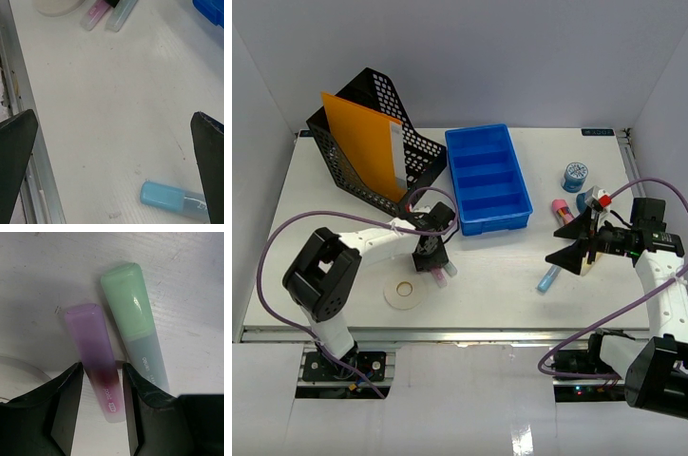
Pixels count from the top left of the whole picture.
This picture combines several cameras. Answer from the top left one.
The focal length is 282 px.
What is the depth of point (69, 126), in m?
0.37
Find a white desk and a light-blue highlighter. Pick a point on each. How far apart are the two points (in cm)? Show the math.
White desk: at (132, 76), depth ≈ 37.8 cm
Light-blue highlighter: at (172, 198), depth ≈ 28.6 cm
Difference in the image plane ≈ 13.4 cm
Depth difference = 37.8 − 28.6 = 9.2 cm
Distance = √(difference in the image plane² + depth difference²) = √(13.4² + 9.2²) = 16.3 cm
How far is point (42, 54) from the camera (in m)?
0.44
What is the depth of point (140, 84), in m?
0.37
